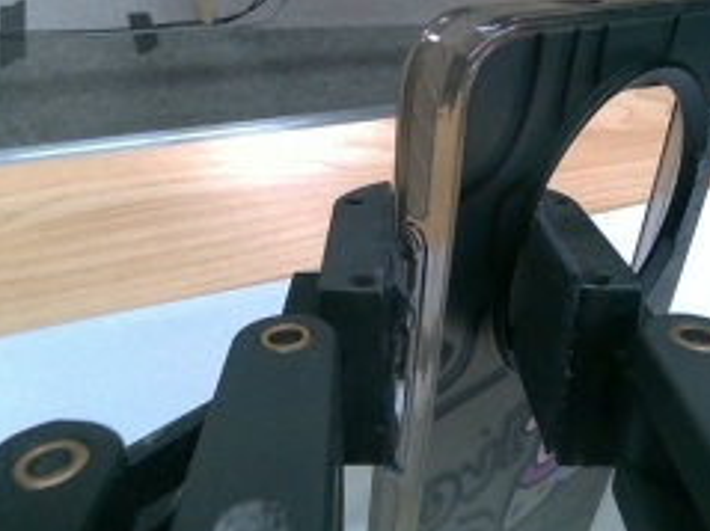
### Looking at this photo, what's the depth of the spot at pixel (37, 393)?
About 0.219 m.

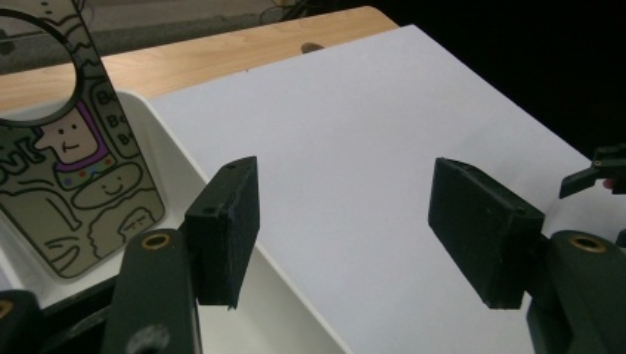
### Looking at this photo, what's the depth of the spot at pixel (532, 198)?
About 0.417 m.

